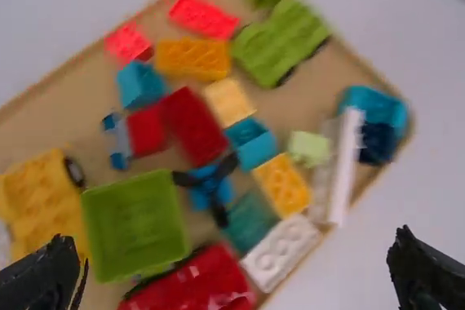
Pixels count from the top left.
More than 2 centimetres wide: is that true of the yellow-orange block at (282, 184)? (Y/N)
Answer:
Y
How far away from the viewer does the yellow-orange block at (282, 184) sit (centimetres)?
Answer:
About 26.4 centimetres.
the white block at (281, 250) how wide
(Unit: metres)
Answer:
Around 0.035 metres, I'd say.
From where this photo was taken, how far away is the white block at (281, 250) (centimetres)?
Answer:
Somewhere near 25.7 centimetres.
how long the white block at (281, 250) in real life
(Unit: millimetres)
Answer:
That's around 66 millimetres.
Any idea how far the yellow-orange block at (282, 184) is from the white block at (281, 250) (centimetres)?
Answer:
They're about 5.3 centimetres apart.
